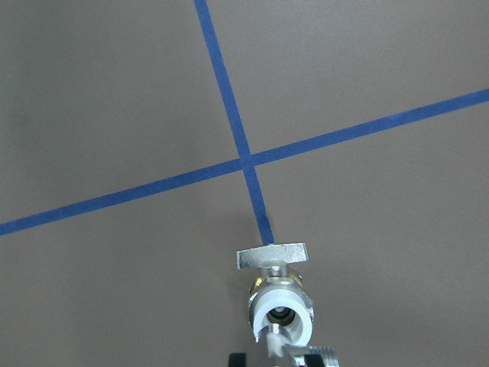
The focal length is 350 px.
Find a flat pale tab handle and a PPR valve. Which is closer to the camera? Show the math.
Flat pale tab handle: pixel (271, 256), depth ≈ 23.8 cm
PPR valve: pixel (279, 300), depth ≈ 20.0 cm
Comparison: 20.0 < 23.8
Answer: PPR valve
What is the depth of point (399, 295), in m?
0.29
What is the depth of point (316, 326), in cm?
29.2
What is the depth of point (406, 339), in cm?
28.7
